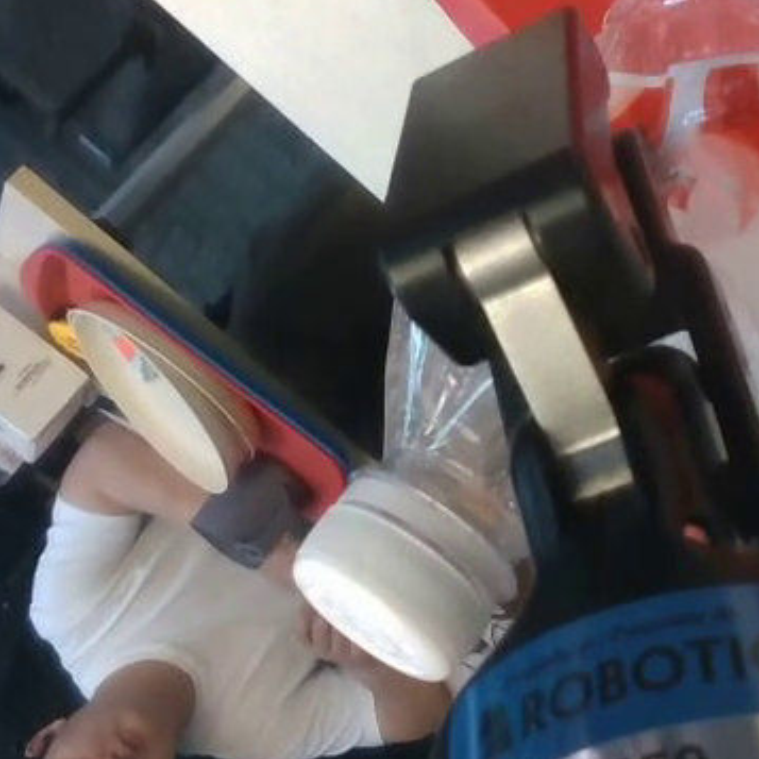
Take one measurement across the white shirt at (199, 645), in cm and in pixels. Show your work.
Actual size ≈ 53.8 cm
Edges: (42, 560), (380, 743)
Size in the image = √((380 - 42)² + (743 - 560)²) = 384 px
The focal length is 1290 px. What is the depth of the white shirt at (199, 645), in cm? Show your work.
Depth = focal length × actual size / size in the image = 1290 × 53.8 / 384 = 180.7 cm
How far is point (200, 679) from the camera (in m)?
1.77
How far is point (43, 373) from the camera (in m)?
1.34
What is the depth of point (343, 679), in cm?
184.0
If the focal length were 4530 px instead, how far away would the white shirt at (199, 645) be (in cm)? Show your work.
Depth = focal length × actual size / size in the image = 4530 × 53.8 / 384 = 634.7 cm
